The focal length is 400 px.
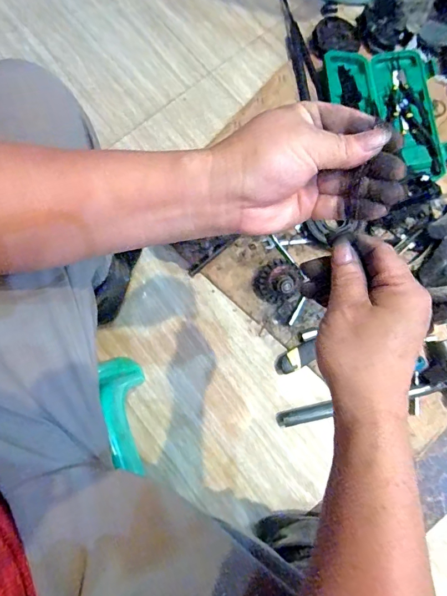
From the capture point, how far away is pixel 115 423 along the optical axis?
582 mm

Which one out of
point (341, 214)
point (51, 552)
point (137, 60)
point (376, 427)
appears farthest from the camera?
point (137, 60)

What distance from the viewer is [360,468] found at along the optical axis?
0.239 meters

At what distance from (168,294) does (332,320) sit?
1.844ft

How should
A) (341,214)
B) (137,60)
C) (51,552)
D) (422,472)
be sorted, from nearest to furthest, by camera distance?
(341,214), (51,552), (422,472), (137,60)

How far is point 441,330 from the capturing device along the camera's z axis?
74.9 cm

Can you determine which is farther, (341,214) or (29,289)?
(29,289)

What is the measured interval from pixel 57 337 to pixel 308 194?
26.8 cm

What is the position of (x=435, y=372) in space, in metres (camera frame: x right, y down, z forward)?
(0.367, 0.128, 0.696)

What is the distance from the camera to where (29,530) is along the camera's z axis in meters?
0.328

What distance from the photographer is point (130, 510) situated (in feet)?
1.288

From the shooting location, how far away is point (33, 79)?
0.355 m

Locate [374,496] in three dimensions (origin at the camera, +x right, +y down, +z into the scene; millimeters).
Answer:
(85, 112, 228)

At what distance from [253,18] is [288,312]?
69.4cm

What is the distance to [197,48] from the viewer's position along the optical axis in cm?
91.1

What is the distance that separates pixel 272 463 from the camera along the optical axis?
72.3cm

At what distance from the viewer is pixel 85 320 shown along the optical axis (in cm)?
41.5

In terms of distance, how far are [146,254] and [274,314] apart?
0.918ft

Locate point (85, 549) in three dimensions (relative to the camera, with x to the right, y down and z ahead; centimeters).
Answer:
(-12.4, 22.4, 35.9)

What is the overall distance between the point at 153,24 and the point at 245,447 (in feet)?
3.090

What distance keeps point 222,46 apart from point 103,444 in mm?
885
